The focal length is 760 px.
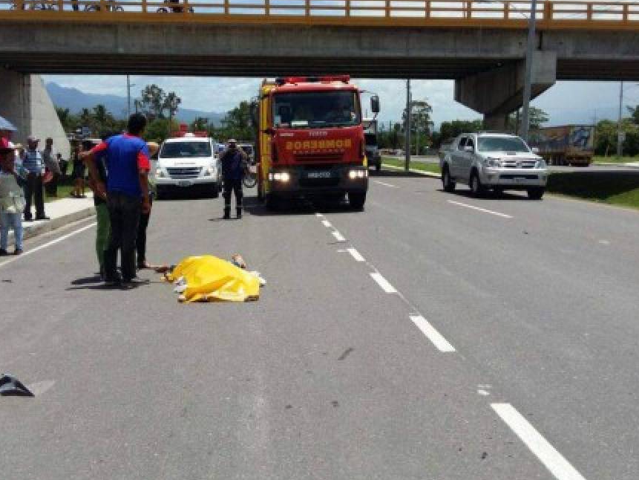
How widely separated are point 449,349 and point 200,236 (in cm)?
882

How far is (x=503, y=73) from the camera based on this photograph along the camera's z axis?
3931cm

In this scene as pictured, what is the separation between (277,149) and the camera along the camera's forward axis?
18.2 metres

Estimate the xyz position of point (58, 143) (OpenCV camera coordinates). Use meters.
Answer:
(-16.24, -5.98, 46.90)

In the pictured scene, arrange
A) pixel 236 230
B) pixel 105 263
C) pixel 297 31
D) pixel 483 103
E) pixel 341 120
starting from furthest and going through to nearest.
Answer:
pixel 483 103
pixel 297 31
pixel 341 120
pixel 236 230
pixel 105 263

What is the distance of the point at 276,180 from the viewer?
18399 millimetres

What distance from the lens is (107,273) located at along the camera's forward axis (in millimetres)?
9152

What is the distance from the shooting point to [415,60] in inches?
1449

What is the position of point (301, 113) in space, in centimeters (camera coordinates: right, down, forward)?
(-43, -303, 1825)

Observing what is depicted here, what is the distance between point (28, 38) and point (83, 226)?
18.3m

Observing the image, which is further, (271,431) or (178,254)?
(178,254)

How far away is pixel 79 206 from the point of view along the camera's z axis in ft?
66.9

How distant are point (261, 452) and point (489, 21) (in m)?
34.0

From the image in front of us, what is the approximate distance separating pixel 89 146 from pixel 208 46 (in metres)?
10.4

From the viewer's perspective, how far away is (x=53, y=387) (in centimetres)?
524

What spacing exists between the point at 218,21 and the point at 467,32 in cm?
1154

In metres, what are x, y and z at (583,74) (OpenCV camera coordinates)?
(15.10, -9.45, 44.08)

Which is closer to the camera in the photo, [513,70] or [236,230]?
[236,230]

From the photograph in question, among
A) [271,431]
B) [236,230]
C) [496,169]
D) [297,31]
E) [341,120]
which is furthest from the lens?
[297,31]

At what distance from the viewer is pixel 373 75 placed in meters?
44.1

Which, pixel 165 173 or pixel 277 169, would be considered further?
pixel 165 173

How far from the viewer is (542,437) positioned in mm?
4345

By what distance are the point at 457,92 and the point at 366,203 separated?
87.8ft
